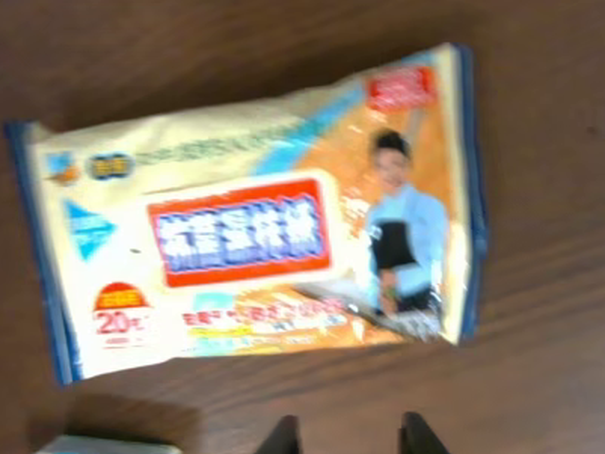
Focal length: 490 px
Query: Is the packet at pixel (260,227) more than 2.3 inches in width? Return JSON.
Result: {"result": true}
